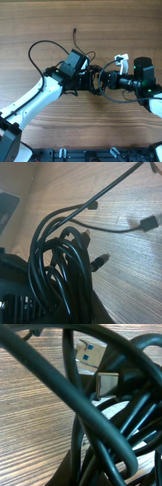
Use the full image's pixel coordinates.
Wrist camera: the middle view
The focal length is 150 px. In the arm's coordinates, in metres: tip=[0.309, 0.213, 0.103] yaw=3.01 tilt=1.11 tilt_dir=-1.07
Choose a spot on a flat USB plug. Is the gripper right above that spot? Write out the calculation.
Flat USB plug: pixel (155, 220)
Spot straight below the gripper: (160, 298)
Error right in the image ≈ 0.011 m, after correcting for the viewing angle (in raw pixels, the point is left of the landing spot)
Error up in the image ≈ 0.094 m
Image right, in the arm's axes = (cos(yaw), sin(yaw)) = (cos(3.01), sin(3.01)) = (-0.991, 0.131)
Image up, in the arm's axes = (-sin(yaw), cos(yaw)) = (-0.131, -0.991)
Move = error right × image right + error up × image up = 0.011 × (-0.991, 0.131) + 0.094 × (-0.131, -0.991) = (-0.023, -0.092) m
Target = tip + move = (0.309, 0.213) + (-0.023, -0.092) = (0.286, 0.121) m
Distance to move = √((-0.023)² + (-0.092)²) = 0.095 m
Lined up (within 0.02 m)? 0.095 ≥ 0.02, so no
